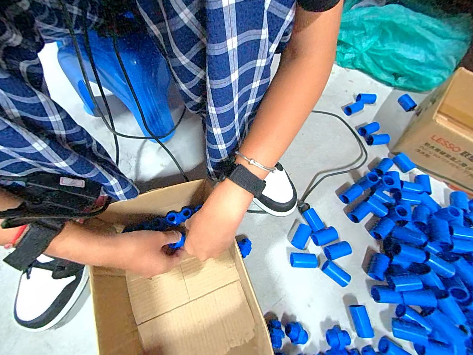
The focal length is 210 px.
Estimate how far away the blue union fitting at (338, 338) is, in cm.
34.9
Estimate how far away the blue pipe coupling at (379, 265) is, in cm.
40.2
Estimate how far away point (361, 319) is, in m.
0.350
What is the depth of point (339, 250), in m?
0.398
